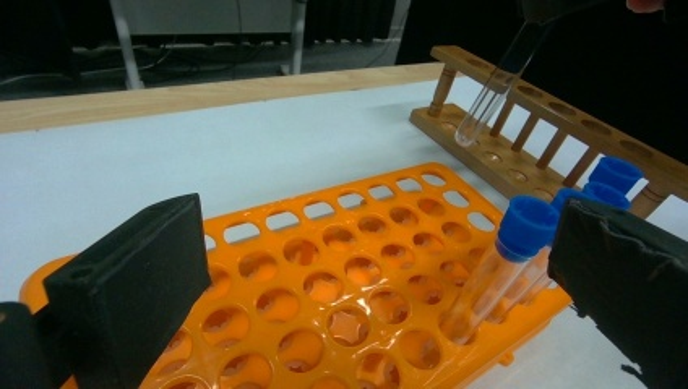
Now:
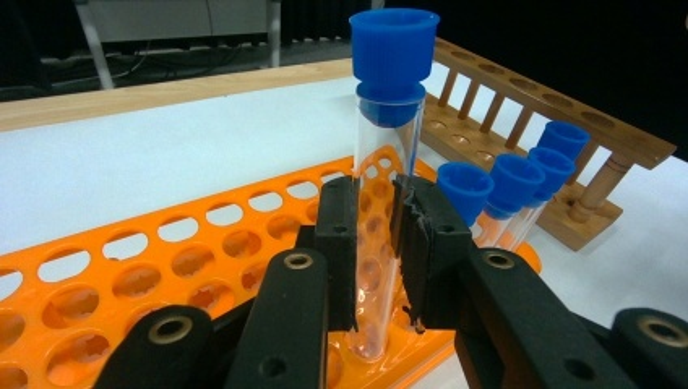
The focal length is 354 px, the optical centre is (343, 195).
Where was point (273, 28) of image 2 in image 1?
[297, 28]
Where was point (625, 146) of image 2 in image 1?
[663, 177]
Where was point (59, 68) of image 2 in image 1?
[87, 58]
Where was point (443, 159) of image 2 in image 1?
[477, 177]
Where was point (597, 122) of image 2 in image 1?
[636, 151]
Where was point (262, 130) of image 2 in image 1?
[301, 137]
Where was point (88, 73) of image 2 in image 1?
[114, 64]
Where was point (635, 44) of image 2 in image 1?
[665, 66]
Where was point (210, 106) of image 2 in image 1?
[251, 110]
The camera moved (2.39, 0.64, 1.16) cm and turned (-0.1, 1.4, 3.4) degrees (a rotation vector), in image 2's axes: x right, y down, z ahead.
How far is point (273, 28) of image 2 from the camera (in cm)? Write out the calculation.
Match in image 1: (297, 28)
Lens distortion: small
Without the rotation = (297, 28) rotated by (0.1, -1.4, -3.4) degrees = (278, 30)
Disparity in x = 278 - 273 = 5 px, too small to triangulate
Depth by eye ≈ 165.4 cm
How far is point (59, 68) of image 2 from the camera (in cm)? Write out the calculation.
Match in image 1: (87, 58)
Lens distortion: small
Without the rotation = (87, 58) rotated by (0.1, -1.4, -3.4) degrees = (66, 71)
Disparity in x = 66 - 59 = 7 px, too small to triangulate
Depth by eye ≈ 162.8 cm
